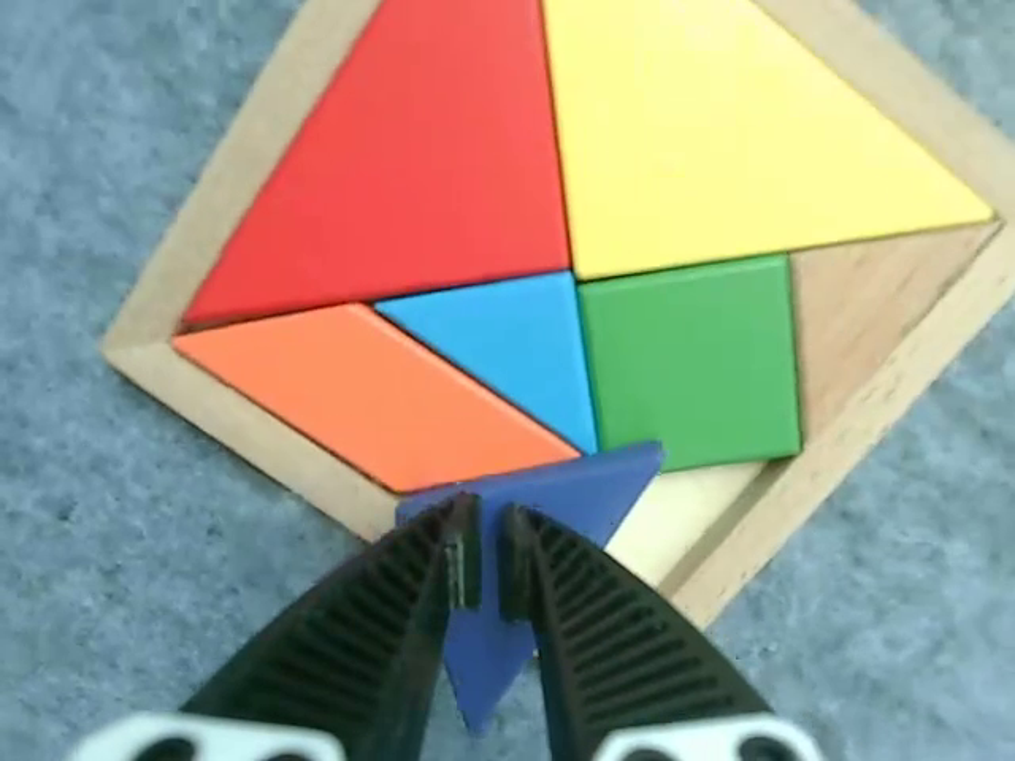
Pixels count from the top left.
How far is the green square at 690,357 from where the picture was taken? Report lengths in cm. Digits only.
12.2
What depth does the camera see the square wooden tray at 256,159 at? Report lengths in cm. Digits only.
11.8
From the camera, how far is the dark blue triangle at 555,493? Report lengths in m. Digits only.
0.126
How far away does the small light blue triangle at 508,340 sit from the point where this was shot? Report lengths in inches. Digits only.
4.8
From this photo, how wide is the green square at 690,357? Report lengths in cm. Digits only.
3.5
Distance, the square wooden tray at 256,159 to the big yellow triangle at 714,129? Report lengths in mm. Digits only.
74
